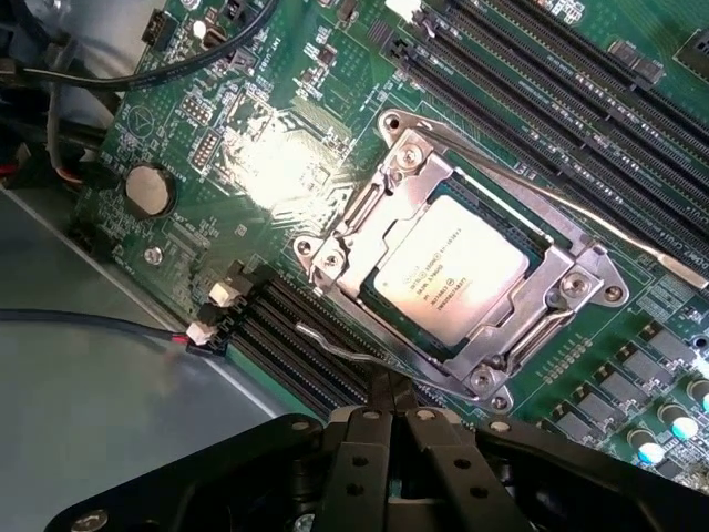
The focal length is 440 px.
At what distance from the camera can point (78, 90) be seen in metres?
0.20

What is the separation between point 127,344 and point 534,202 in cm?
15.7

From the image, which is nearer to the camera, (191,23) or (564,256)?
(564,256)

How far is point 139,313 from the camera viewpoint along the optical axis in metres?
0.18

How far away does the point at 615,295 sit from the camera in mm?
145

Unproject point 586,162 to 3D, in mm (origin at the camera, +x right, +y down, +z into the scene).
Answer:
(73, -34, 136)

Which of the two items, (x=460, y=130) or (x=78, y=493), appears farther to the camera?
(x=460, y=130)

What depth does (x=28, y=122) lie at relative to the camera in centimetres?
19.2

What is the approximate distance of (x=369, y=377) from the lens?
16.6cm

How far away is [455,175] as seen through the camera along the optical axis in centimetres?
14.5

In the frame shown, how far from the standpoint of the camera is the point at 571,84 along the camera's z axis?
0.427 ft

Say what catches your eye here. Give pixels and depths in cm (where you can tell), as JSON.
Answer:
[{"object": "cpu", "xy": [450, 277], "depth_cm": 15.0}, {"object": "thin wire lever", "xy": [352, 356]}, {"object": "coin battery", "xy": [147, 190], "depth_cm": 17.5}]

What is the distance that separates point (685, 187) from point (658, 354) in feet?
0.18

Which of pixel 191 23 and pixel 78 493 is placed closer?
pixel 78 493

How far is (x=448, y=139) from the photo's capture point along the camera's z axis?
145 mm

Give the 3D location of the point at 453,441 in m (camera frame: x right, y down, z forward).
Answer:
(0.023, 0.038, 0.098)

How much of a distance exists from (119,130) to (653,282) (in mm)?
207

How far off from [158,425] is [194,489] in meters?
0.08
